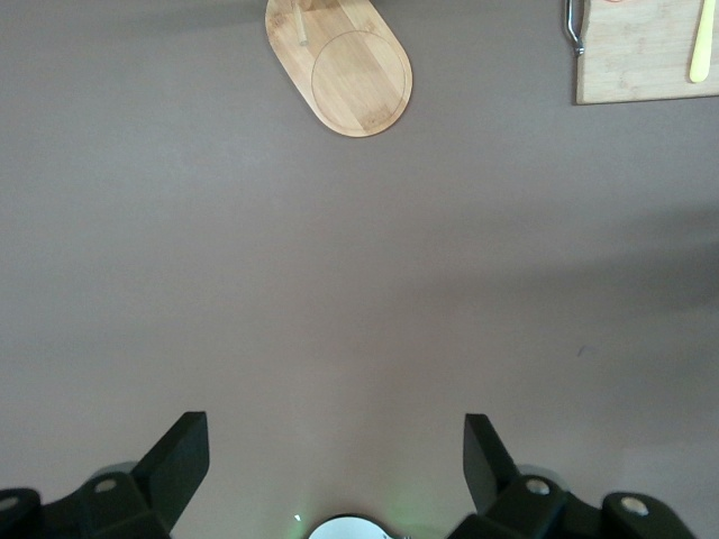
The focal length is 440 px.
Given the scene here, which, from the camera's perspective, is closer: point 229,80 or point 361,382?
point 229,80

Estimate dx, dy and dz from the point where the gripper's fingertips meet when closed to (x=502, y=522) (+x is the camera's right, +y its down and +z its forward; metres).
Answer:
(0.040, -0.009, -0.073)

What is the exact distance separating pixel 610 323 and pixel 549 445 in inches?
8.46

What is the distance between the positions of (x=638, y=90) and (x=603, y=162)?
0.310 ft

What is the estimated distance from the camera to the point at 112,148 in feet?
1.909

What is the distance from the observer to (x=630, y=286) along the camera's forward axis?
630 millimetres

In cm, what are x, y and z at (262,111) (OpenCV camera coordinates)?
(-13.3, -21.5, 57.3)

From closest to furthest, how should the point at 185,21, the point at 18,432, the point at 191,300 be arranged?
the point at 185,21 < the point at 191,300 < the point at 18,432

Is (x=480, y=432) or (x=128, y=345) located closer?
(x=480, y=432)

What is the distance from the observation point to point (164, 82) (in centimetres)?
56.4

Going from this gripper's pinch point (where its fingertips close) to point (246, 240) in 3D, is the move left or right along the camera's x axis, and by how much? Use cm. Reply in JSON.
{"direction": "left", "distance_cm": 15.3}

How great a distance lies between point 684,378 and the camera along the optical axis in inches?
26.13

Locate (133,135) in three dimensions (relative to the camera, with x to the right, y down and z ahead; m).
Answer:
(-0.308, -0.186, 0.578)

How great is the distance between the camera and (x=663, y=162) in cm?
59.1

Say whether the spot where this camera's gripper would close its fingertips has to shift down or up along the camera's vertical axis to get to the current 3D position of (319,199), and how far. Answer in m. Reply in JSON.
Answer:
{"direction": "up", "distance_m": 0.165}

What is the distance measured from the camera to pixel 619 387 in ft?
2.185

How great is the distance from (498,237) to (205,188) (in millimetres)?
412

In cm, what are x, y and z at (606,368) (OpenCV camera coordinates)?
(37.0, 14.4, 65.9)

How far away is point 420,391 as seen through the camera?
66.4 centimetres

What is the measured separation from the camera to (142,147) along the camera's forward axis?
1.909ft

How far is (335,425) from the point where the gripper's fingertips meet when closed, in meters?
0.541

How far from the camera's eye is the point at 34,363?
0.649m

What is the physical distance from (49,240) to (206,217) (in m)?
0.226

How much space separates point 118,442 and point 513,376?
0.625 meters

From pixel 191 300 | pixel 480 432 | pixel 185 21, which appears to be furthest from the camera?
pixel 191 300

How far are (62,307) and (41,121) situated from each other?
0.844 ft

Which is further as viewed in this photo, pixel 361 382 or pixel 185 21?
pixel 361 382
